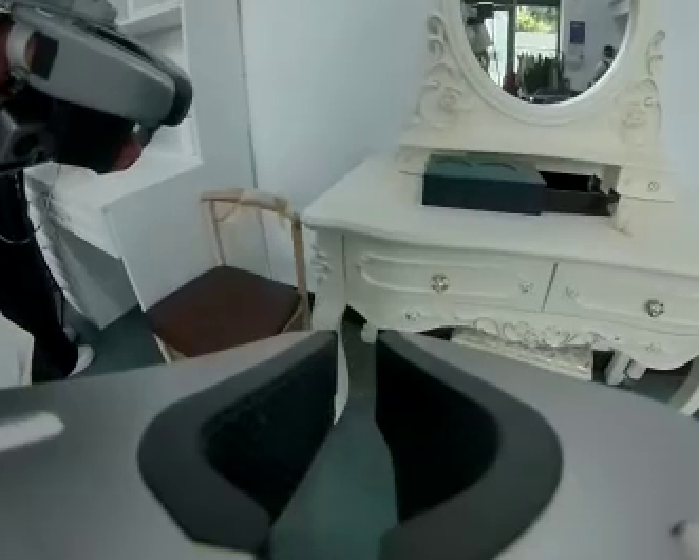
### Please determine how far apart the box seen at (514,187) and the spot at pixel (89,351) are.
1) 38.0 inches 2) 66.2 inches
2) 66.2 inches

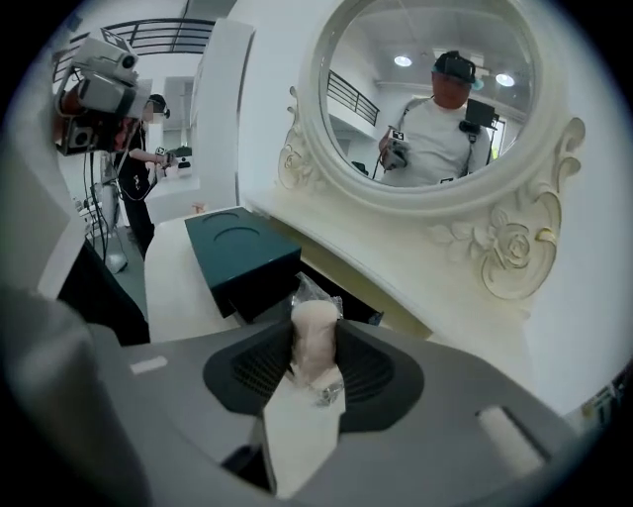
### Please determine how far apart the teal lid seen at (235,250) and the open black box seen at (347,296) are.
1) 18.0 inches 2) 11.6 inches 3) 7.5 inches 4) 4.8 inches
3) 7.5 inches

